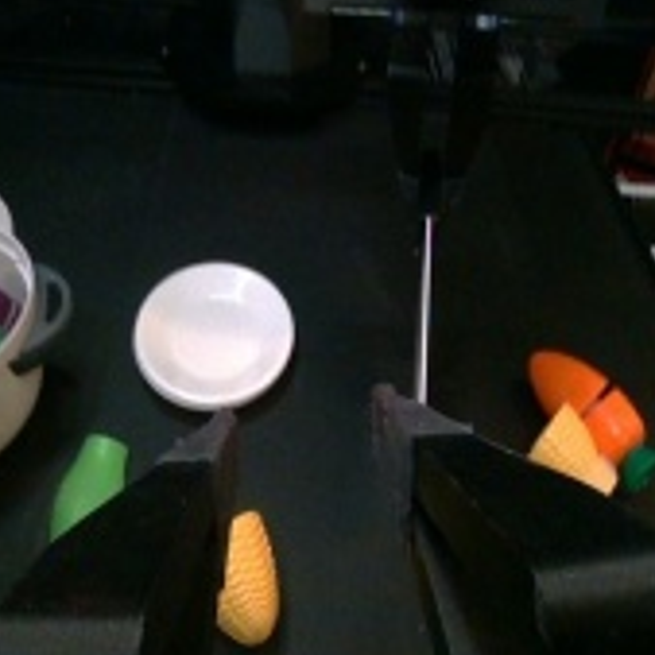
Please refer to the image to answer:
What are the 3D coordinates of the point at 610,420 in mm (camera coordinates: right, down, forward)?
(158, 39, 346)

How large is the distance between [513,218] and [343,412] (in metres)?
0.220

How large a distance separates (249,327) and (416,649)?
184mm

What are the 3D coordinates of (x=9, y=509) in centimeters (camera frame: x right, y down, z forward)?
(-17.3, 7.4, 32.0)

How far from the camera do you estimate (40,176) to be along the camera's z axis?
1.621ft

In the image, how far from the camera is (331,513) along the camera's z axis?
33.4 centimetres

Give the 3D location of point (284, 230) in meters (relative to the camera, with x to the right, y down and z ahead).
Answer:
(-0.033, -0.056, 0.471)

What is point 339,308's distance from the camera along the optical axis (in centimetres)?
42.6

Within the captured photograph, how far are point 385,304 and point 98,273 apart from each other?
206mm

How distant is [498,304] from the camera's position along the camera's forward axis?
443 mm

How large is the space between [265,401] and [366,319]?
0.291 ft

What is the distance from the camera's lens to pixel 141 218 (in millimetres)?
468

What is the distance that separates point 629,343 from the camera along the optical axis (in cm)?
43.2

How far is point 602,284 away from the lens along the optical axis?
1.527 feet

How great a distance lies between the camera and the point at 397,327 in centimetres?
42.1

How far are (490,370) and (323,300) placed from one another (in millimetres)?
118

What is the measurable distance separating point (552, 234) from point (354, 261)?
16.6cm

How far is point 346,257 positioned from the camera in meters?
0.458
